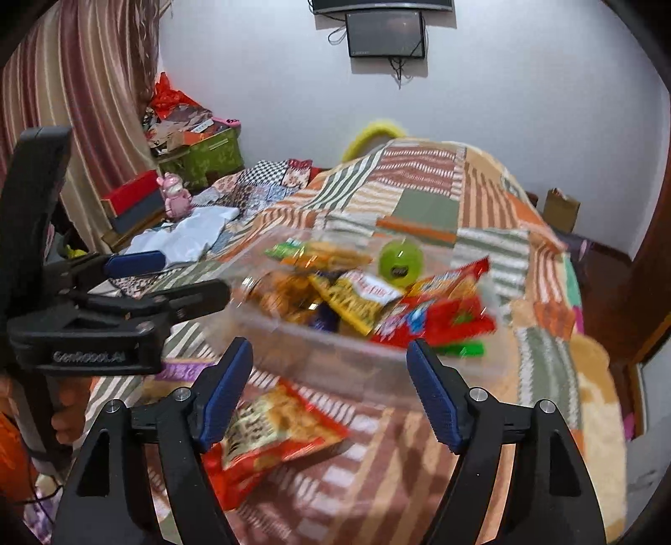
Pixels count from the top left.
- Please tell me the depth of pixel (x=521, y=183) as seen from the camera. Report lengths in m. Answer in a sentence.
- The depth of pixel (x=521, y=183) is 1.142 metres.
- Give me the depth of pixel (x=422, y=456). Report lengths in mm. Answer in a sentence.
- In camera coordinates, pixel (x=422, y=456) has a depth of 153 millimetres.
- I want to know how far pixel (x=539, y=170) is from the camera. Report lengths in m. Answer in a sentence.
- The z-distance from the camera to pixel (x=539, y=170) is 1.035 metres.
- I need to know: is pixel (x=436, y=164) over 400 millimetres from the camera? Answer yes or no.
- Yes.
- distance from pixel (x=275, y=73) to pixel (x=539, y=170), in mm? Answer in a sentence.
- distance from pixel (x=275, y=73) to pixel (x=539, y=170) is roughly 1676 millimetres
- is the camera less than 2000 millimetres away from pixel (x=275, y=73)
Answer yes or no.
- Yes.
